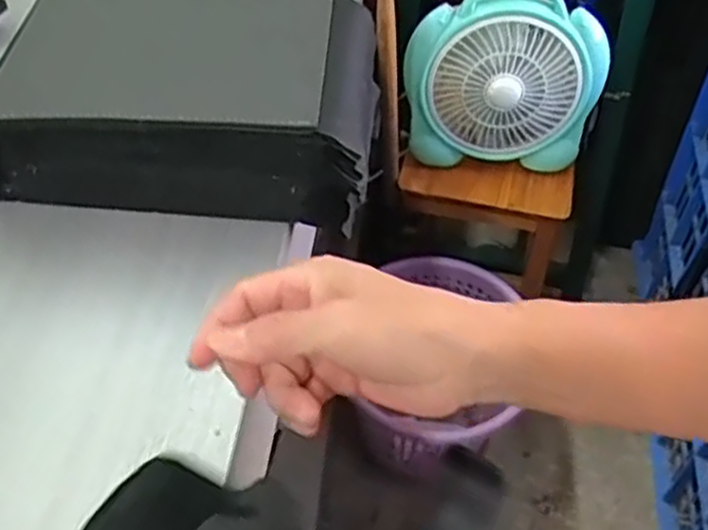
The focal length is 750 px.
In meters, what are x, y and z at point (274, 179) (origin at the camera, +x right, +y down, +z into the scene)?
(-0.054, -0.058, 0.501)

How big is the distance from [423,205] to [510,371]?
26.75 inches

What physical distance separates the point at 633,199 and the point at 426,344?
1.005 meters

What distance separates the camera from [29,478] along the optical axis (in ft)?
1.420

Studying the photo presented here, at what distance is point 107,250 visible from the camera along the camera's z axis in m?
0.523

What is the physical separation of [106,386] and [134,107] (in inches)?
7.07

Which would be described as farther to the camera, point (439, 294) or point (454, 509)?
point (454, 509)

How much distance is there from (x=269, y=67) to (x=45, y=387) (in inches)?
10.40

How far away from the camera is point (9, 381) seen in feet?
1.520

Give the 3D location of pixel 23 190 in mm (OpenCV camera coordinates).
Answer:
(-244, -55, 537)

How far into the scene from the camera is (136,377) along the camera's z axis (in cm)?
46.2

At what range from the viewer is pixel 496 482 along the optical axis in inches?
15.05

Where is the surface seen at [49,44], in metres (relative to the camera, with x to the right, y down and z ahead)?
(-0.207, -0.150, 0.493)

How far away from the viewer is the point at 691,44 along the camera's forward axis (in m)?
1.050

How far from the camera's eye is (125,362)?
0.469m

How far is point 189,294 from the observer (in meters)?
0.498

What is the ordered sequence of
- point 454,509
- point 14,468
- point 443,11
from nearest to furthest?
1. point 454,509
2. point 14,468
3. point 443,11

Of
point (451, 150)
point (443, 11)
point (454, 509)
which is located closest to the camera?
point (454, 509)

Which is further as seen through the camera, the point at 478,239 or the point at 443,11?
the point at 478,239

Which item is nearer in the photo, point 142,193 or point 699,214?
point 142,193

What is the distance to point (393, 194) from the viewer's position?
100.8 cm

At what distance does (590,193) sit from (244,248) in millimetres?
870

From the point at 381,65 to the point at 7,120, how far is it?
47.5 cm
